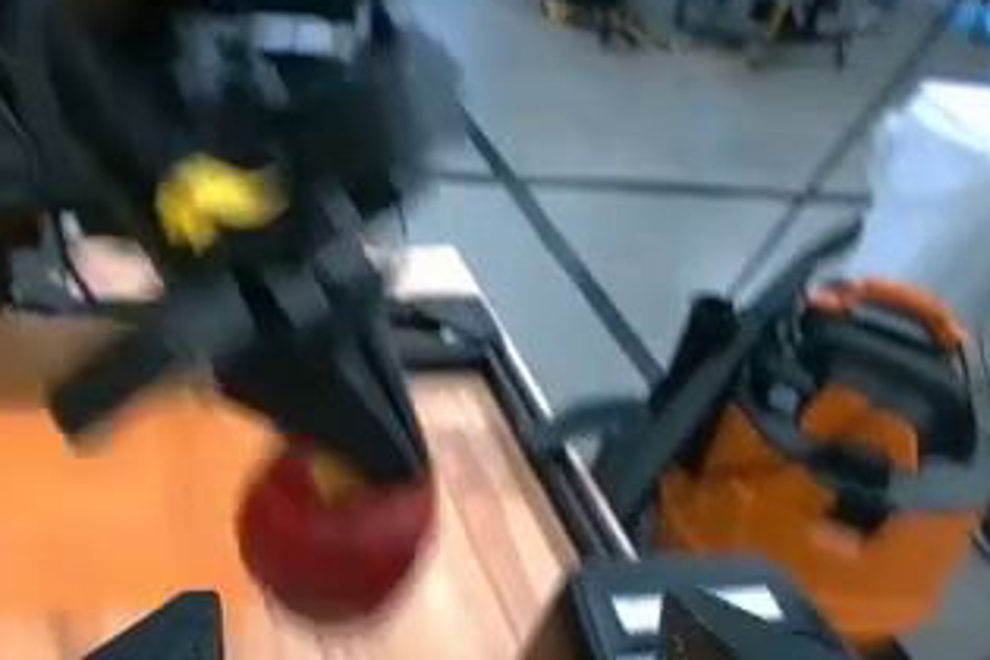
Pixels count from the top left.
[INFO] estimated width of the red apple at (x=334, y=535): 0.065 meters
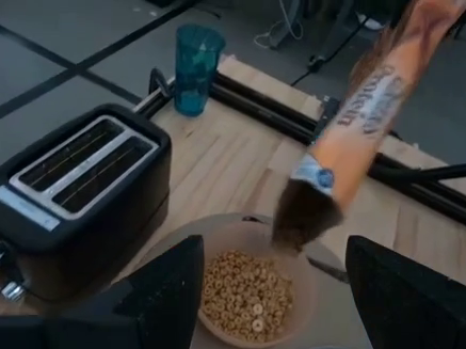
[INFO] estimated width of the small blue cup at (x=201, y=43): 0.074 meters
